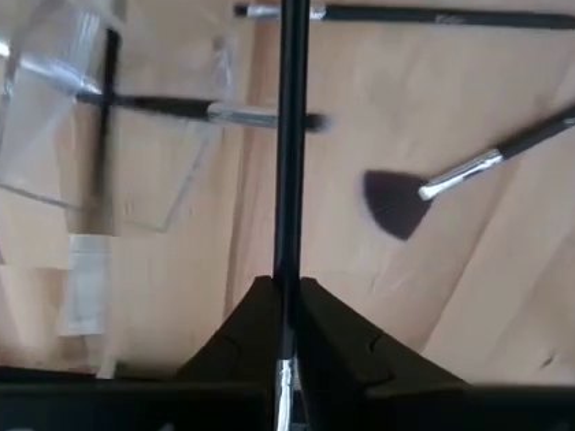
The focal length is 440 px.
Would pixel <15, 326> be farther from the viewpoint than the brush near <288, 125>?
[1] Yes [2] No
1
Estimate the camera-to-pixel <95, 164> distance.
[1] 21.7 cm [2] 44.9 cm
1
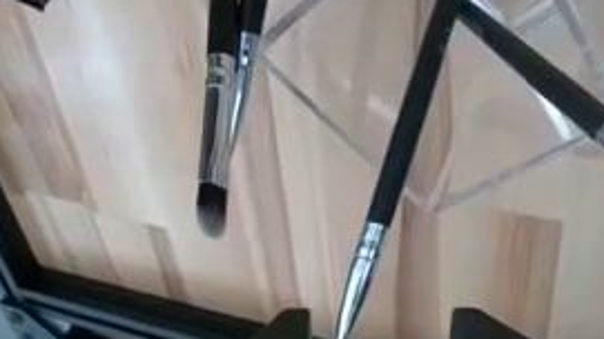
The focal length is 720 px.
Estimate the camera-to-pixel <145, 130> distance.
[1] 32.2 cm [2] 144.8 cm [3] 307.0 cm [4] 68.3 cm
1
